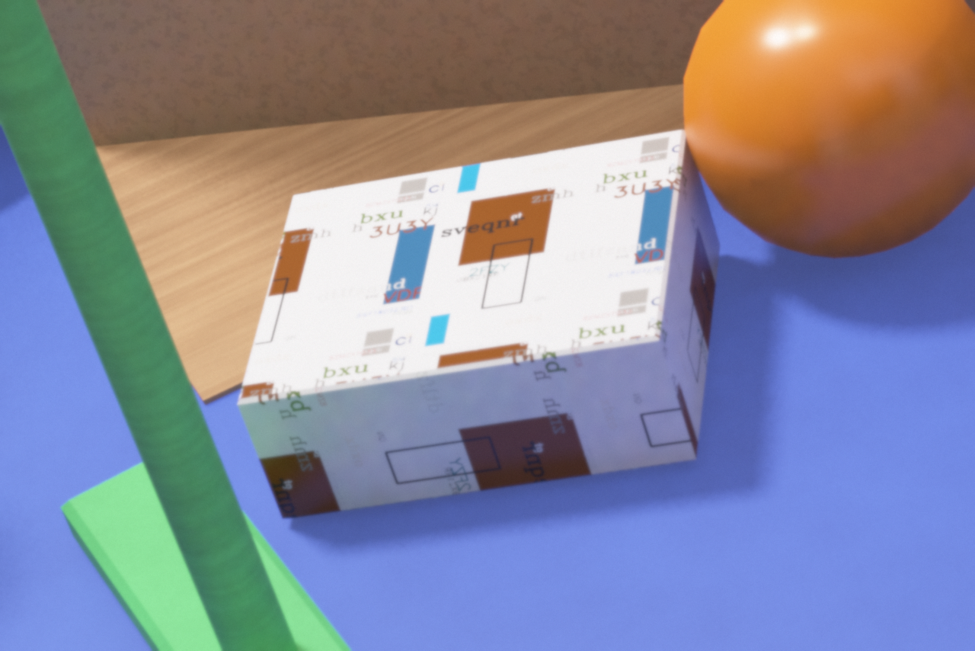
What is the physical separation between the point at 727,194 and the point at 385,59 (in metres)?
0.131

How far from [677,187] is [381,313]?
6.6 cm

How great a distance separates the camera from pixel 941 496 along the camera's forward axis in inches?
28.53

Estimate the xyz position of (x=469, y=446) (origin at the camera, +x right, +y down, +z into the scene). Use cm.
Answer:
(-0.4, 2.4, 75.6)

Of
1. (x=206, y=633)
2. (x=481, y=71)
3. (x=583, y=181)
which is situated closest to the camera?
(x=206, y=633)

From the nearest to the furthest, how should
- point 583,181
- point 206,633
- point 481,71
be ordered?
point 206,633 → point 583,181 → point 481,71

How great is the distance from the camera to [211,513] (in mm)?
694

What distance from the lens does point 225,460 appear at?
79.9cm

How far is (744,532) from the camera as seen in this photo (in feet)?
2.403

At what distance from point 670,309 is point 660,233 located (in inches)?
0.79

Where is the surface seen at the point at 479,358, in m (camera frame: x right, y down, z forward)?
(-0.002, 0.007, 0.745)

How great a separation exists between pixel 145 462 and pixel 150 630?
2.48 inches

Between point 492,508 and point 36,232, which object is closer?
point 492,508

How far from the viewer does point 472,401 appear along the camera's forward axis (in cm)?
74.9

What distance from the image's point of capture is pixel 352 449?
760 millimetres

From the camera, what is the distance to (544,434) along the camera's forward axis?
2.467 feet

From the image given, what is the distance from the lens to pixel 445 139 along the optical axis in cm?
87.5

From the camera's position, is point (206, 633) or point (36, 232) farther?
point (36, 232)

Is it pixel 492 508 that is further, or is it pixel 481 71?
pixel 481 71

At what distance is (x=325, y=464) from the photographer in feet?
2.504

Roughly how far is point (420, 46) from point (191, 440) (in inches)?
8.32

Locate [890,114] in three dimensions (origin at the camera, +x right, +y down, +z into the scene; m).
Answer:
(0.080, -0.042, 0.756)
